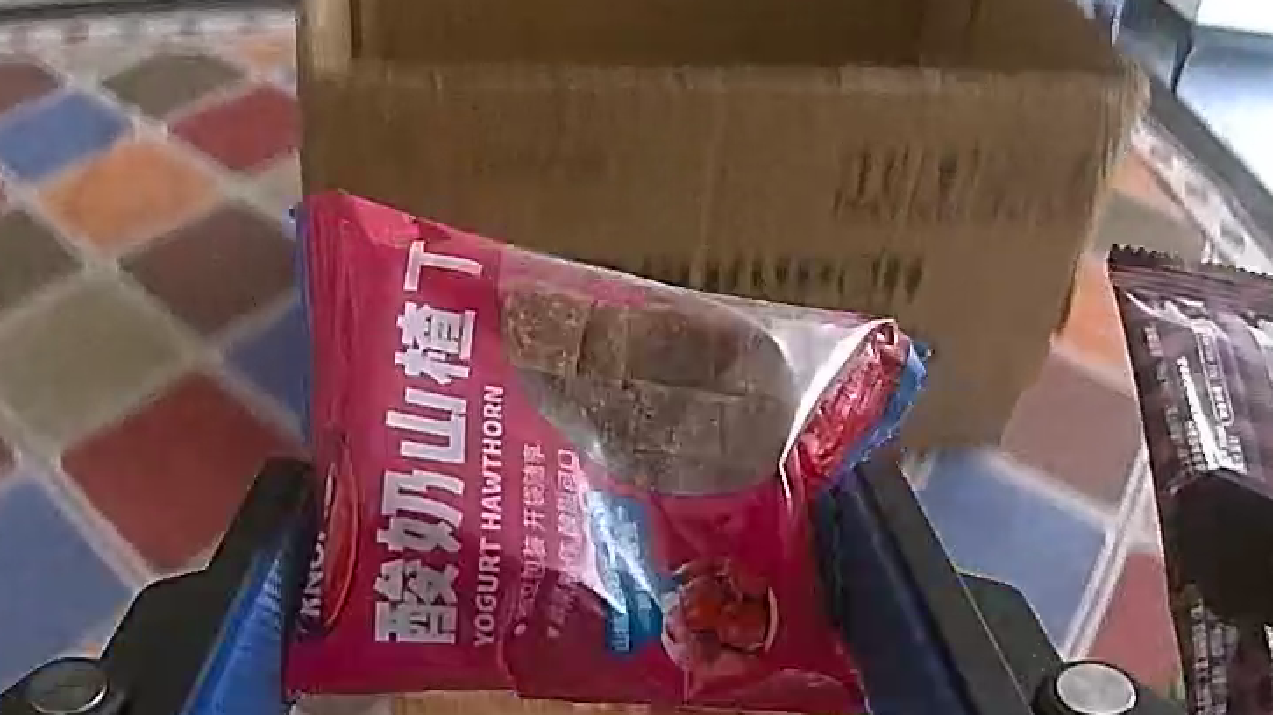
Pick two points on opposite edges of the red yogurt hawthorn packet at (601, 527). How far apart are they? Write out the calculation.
Real size ~ 4.7 cm
Edge pixels: (595, 702), (611, 271)
Apparent size = sqrt((611 - 595)**2 + (702 - 271)**2) = 431 px
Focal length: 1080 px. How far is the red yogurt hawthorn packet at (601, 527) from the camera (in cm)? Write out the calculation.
Depth = focal length * real size / apparent size = 1080 * 4.7 / 431 = 11.8 cm
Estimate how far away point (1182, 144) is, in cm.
54.6
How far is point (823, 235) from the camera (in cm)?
28.4
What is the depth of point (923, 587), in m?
0.093
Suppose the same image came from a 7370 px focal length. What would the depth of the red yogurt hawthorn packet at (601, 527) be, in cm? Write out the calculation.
Depth = focal length * real size / apparent size = 7370 * 4.7 / 431 = 80.4 cm
